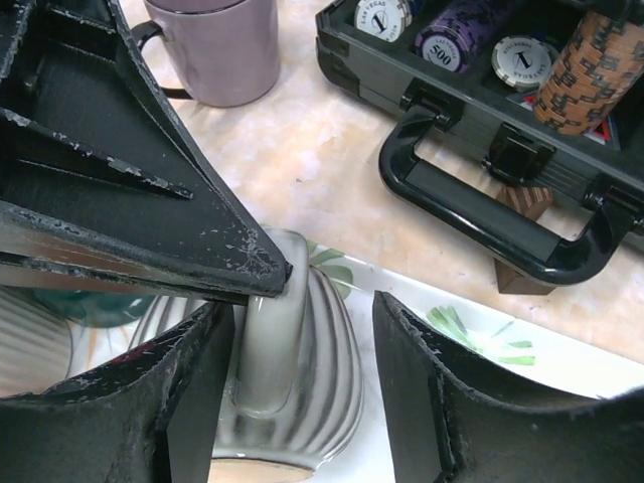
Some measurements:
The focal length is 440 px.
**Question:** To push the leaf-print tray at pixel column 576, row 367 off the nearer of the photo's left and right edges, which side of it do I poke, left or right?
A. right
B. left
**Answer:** B.

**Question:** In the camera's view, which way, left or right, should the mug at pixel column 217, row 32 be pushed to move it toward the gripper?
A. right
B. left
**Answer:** A.

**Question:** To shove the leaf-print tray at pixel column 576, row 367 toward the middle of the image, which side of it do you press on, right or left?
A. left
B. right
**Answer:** B.

